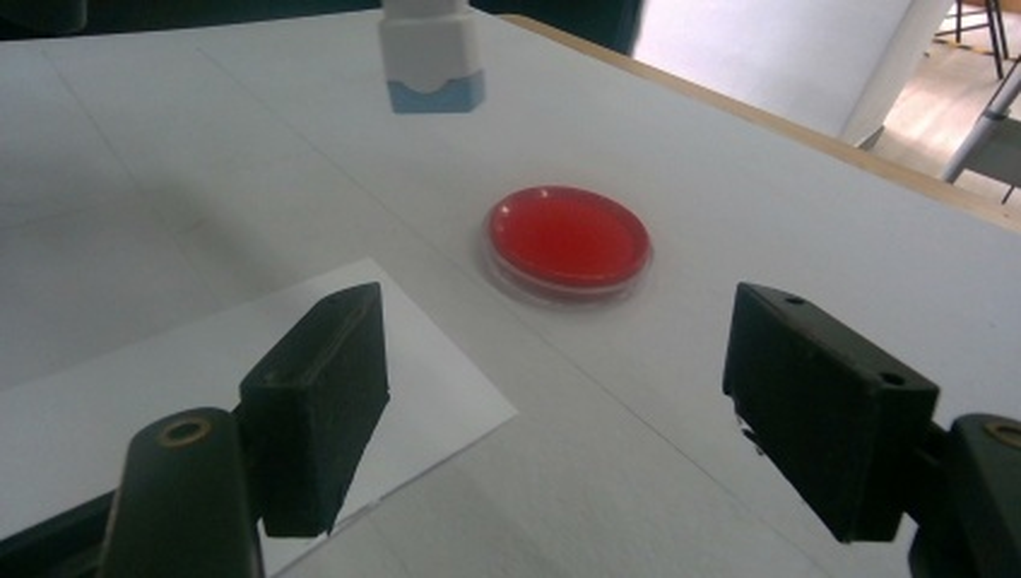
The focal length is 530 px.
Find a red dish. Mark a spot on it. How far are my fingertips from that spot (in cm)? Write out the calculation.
Where the fingertips would meet: at (550, 319), depth ≈ 11.2 cm
Red dish: at (569, 239), depth ≈ 24.2 cm
Forward = object depth − fingertip depth = 24.2 − 11.2 = 13.0 cm
Right of the fingertips ≈ 1.9 cm
Down from the fingertips ≈ -2.9 cm
Straight-line distance = √(forward² + right² + down²) = √(13.0² + 1.9² + (-2.9)²) = 13.5 cm
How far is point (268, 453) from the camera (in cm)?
6.6
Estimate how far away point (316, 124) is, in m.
0.330
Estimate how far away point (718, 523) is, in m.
0.159
